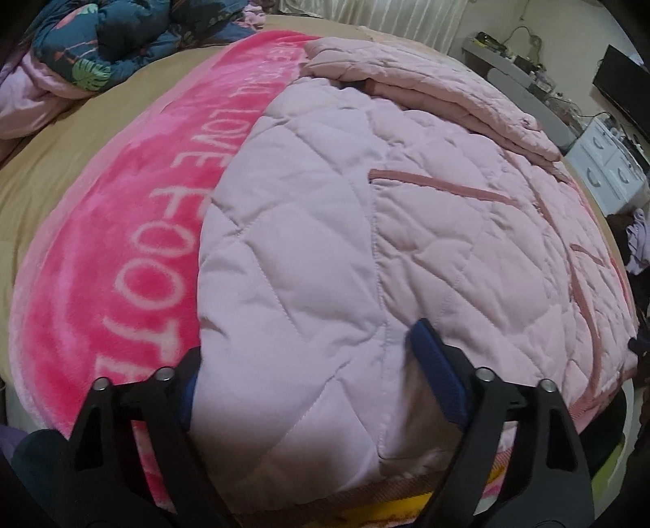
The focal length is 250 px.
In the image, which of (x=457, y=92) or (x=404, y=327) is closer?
(x=404, y=327)

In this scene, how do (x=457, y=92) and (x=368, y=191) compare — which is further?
(x=457, y=92)

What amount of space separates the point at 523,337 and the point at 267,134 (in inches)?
7.99

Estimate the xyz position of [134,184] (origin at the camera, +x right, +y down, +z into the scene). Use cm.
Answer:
(-15.3, -6.0, 15.2)

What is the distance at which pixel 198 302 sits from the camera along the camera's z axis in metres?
0.09

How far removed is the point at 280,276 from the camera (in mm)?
98

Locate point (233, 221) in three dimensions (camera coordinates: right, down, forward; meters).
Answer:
(-0.042, -0.017, 0.108)

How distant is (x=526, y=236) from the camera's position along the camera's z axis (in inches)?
5.55

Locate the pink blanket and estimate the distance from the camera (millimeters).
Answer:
(133, 227), 131 millimeters

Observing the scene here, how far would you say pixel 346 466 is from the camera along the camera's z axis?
0.07m

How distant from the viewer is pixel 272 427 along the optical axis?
0.07 metres

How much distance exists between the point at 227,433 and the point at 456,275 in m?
0.12

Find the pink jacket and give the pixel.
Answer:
[366,227]

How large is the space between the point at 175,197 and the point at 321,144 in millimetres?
107

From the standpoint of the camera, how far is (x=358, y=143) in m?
0.16

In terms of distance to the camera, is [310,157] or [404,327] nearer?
[404,327]

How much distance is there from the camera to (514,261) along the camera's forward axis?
123mm

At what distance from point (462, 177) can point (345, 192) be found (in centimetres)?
10.9

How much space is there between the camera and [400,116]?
22.1cm

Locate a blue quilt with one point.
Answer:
(105, 36)
